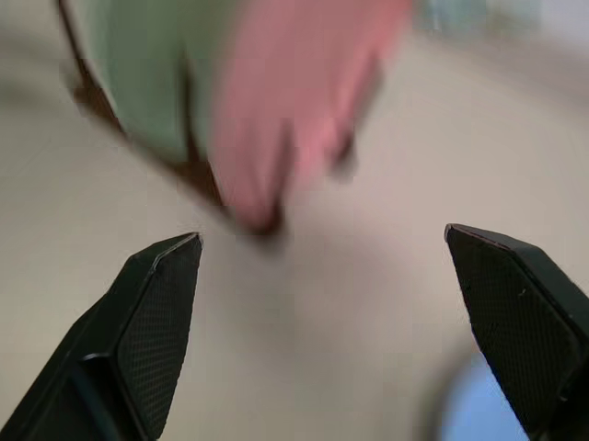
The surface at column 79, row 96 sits 29.4 centimeters from the camera.
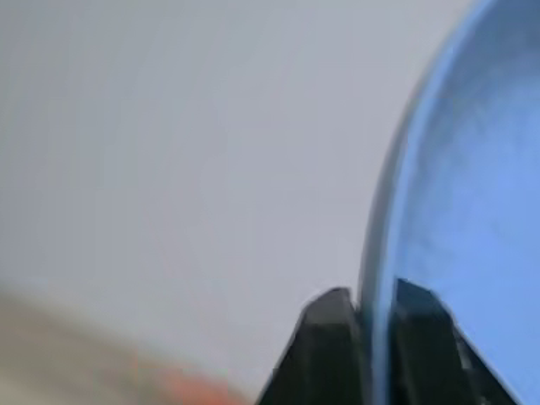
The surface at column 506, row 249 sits 12.5 centimeters from the camera.
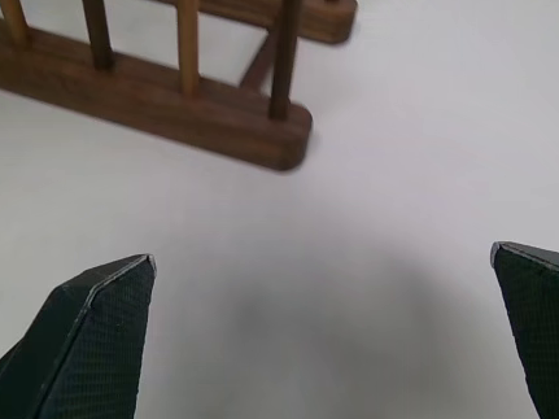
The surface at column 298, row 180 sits 19.2 centimeters from the camera.
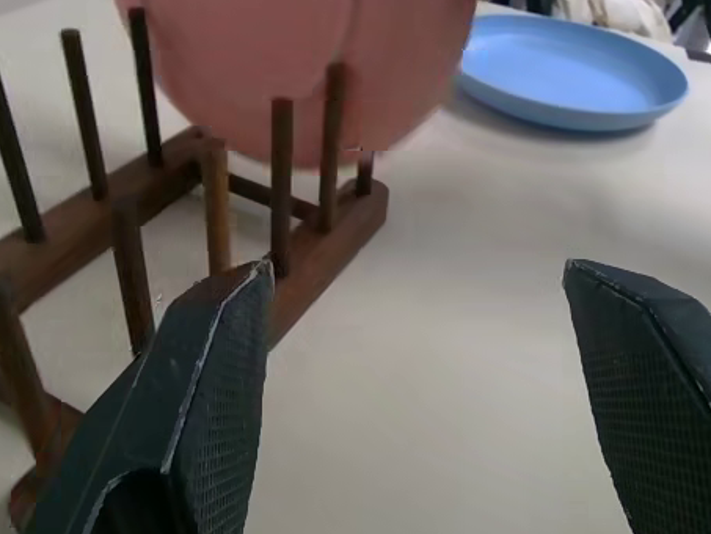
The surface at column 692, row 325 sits 7.4 centimeters from the camera.
